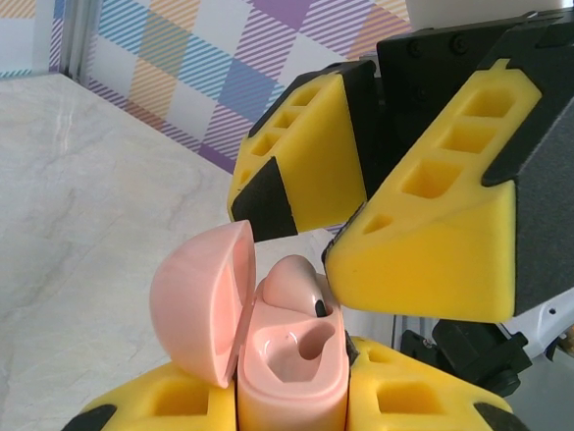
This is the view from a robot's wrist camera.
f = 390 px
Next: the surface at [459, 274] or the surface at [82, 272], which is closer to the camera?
The surface at [459, 274]

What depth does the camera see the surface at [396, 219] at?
Roughly 79 mm

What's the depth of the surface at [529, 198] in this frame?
Roughly 71 mm

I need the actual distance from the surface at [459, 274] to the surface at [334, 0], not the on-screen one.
Roughly 625 mm

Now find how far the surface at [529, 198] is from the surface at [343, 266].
Roughly 38 mm

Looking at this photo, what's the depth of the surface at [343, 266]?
Roughly 83 mm

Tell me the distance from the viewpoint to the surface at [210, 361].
Roughly 62 mm

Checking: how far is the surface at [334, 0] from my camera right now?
Roughly 597 mm

